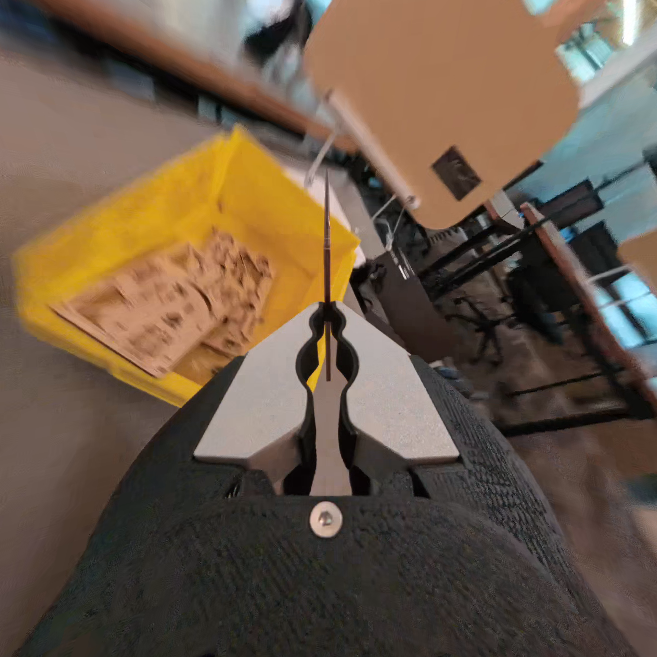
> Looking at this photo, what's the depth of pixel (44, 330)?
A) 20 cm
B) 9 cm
A) 20 cm
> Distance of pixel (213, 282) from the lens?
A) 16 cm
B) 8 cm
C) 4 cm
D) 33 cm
D) 33 cm
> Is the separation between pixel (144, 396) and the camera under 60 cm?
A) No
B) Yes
B) Yes
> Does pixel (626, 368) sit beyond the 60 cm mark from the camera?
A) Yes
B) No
A) Yes
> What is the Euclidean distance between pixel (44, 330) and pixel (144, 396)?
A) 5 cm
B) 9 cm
B) 9 cm
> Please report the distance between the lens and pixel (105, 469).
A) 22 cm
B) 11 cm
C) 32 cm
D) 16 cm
A) 22 cm
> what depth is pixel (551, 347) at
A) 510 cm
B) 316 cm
B) 316 cm
